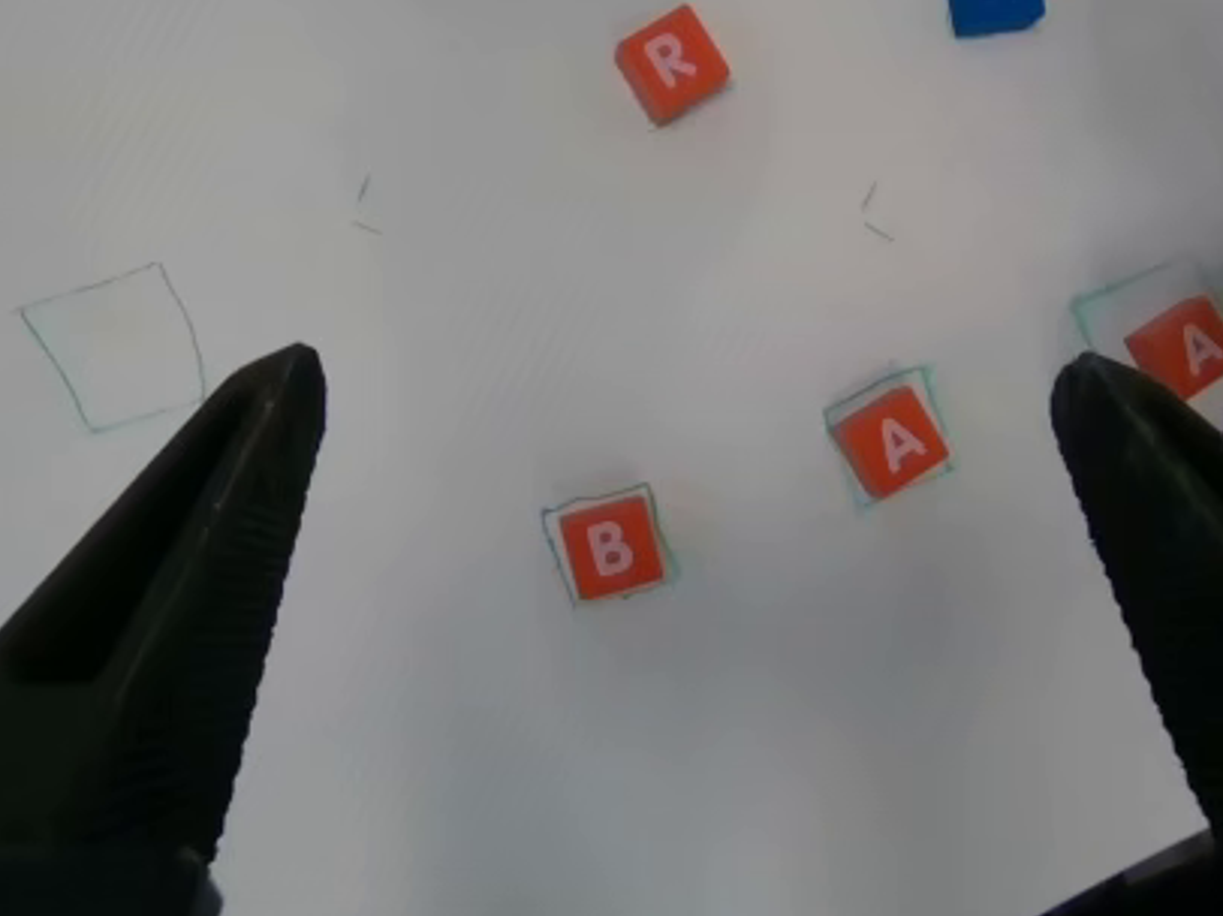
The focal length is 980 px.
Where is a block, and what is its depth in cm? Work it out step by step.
Position in the image: (673, 67)
Edges: (634, 89), (710, 40)
Size in pixels = sqrt((710 - 634)^2 + (89 - 40)^2) = 90 px
Real size ≈ 3.2 cm
Distance from the camera = focal length * real size / size in pixels = 980 * 3.2 / 90 = 34.8 cm
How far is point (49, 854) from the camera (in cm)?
6.4
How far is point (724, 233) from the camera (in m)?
0.354
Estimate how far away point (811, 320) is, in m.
0.357
